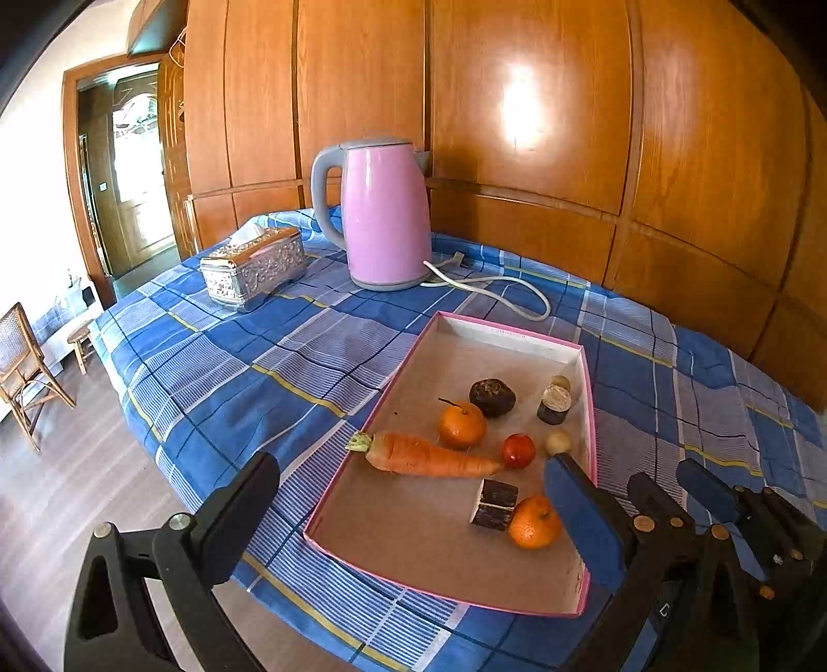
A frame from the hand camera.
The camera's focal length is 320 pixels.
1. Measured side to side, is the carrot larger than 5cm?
nope
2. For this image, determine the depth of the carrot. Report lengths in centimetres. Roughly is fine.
approx. 22cm
